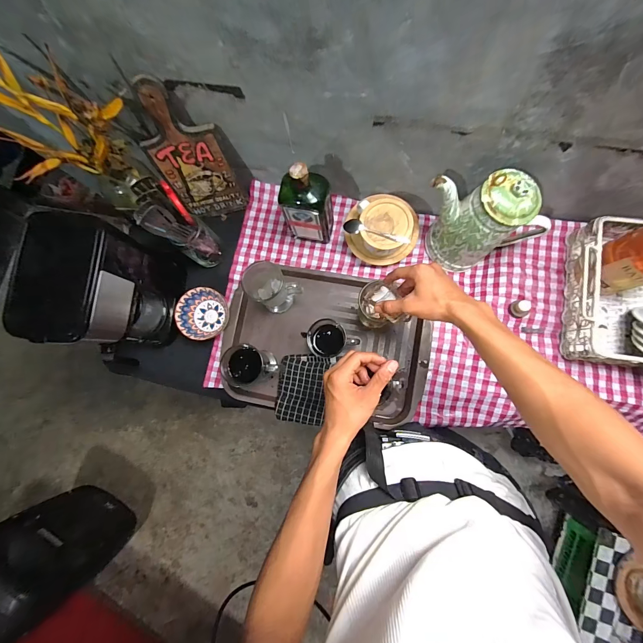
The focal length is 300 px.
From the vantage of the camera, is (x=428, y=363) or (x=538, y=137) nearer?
(x=538, y=137)

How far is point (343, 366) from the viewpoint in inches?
15.31

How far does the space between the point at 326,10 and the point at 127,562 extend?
170.1 cm

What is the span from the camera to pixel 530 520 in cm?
39.2

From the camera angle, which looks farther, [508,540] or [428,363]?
[428,363]

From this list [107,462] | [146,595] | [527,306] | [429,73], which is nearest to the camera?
[429,73]

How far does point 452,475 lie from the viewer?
0.406 metres

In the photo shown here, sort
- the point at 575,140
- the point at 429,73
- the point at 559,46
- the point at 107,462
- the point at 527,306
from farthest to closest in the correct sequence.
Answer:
the point at 107,462 > the point at 527,306 > the point at 575,140 > the point at 429,73 > the point at 559,46

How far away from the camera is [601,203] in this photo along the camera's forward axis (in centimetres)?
55.0

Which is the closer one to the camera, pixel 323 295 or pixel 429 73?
pixel 429 73

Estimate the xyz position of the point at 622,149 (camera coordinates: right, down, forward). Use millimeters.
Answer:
(430, -246, 433)

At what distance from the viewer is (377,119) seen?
459 mm

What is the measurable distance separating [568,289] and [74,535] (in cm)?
149.0

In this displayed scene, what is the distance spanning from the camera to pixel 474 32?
324 mm

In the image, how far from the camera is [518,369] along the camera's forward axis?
0.329 meters

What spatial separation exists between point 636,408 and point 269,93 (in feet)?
2.735

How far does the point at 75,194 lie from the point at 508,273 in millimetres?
2101

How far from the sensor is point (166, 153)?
55.5 cm

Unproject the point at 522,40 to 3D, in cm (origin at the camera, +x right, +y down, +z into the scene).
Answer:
(21.5, -30.0, 32.3)

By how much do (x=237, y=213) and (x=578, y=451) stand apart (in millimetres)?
715

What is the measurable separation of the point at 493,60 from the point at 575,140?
19.1 cm

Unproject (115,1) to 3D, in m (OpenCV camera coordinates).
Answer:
(-0.244, -0.379, 0.358)

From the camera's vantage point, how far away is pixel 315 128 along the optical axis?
49.9 cm
